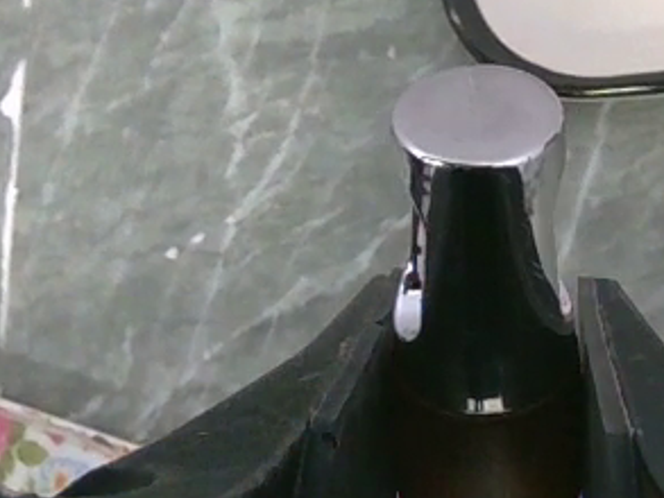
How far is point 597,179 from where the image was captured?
0.871 ft

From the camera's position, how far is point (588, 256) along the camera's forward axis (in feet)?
0.87

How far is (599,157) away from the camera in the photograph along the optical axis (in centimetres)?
26.5

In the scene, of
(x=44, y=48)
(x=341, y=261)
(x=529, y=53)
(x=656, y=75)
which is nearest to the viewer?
(x=656, y=75)

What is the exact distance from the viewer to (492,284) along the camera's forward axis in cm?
10.6

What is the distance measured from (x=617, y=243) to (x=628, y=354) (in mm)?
163

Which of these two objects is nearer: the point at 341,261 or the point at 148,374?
the point at 341,261

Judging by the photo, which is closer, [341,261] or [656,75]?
[656,75]

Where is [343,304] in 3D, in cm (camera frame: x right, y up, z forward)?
(0.5, -1.6, 30.3)

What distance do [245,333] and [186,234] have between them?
4.0 centimetres

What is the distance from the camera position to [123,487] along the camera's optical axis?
0.255 feet

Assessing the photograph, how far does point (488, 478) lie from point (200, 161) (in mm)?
227

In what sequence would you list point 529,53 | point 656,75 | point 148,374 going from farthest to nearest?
point 148,374
point 529,53
point 656,75

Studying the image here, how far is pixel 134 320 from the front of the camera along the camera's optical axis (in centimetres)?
34.0

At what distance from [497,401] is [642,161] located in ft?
0.54

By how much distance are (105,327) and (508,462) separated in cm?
24.5

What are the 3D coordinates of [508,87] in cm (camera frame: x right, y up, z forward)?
(2.0, 1.8, 10.7)

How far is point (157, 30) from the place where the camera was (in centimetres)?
34.7

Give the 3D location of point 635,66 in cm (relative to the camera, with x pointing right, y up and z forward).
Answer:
(8.2, 4.9, 25.5)

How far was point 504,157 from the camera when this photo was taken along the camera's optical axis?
0.10 metres

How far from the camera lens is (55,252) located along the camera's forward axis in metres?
0.36

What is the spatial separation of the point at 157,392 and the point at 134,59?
0.11 metres

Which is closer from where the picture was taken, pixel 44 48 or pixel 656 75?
pixel 656 75
